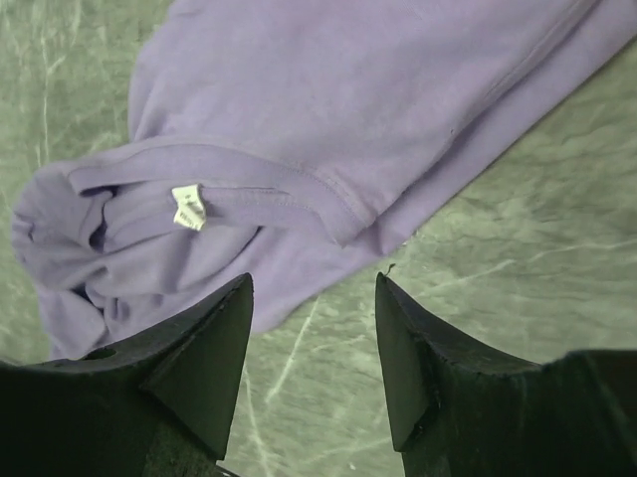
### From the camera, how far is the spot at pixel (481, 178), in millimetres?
201 millimetres

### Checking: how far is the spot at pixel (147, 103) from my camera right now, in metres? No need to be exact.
0.23 metres

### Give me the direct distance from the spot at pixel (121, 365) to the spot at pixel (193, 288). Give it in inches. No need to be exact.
10 inches

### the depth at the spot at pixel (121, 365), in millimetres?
65 millimetres

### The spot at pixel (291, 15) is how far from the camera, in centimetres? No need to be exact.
17 centimetres

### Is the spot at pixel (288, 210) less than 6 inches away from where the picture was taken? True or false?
false

